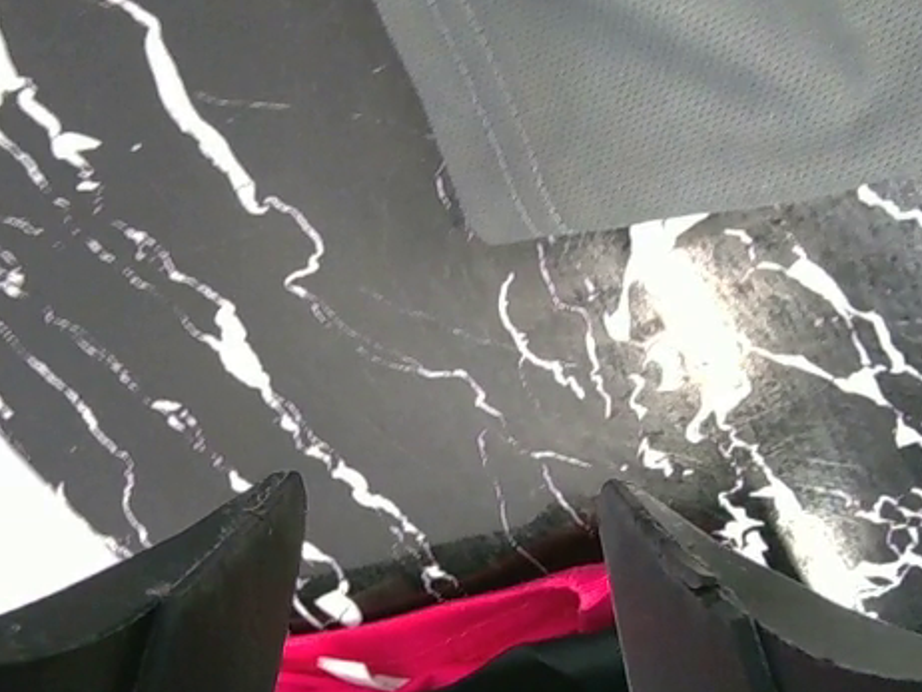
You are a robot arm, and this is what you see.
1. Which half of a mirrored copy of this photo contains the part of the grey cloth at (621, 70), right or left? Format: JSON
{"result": "left"}
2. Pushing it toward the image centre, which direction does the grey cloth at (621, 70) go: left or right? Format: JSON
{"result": "left"}
